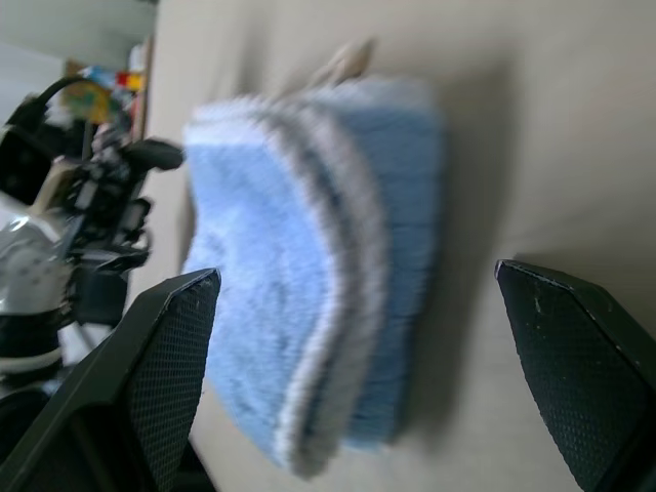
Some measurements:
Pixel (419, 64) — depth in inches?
5.0 inches.
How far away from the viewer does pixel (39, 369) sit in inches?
It's about 13.8 inches away.
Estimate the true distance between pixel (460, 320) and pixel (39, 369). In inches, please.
15.3 inches or so.
